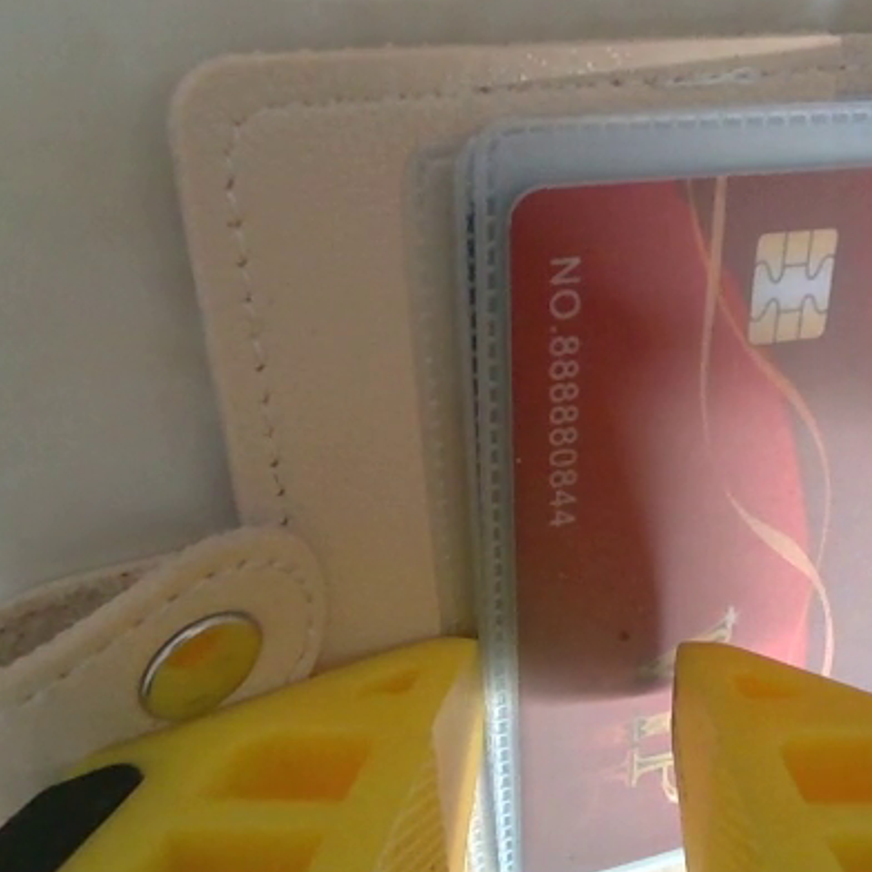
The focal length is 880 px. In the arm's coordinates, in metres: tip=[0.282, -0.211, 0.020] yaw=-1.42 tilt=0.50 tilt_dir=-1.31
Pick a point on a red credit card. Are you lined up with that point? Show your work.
Red credit card: at (752, 359)
Going straight down, the gripper lands at: (575, 680)
Error right in the picture ~ 0.017 m
Error up in the picture ~ 0.036 m
Picture right, in the arm's axes = (cos(yaw), sin(yaw)) = (cos(-1.42), sin(-1.42)) = (0.150, -0.989)
Picture up, in the arm's axes = (-sin(yaw), cos(yaw)) = (0.989, 0.150)
Move = error right * picture right + error up * picture up = 0.017 * (0.150, -0.989) + 0.036 * (0.989, 0.150) = (0.038, -0.011) m
Target = tip + move = (0.282, -0.211) + (0.038, -0.011) = (0.320, -0.222) m
Distance to move = sqrt(0.038**2 + (-0.011)**2) = 0.040 m
Lined up (within 0.02 m)? 0.040 >= 0.02, so no
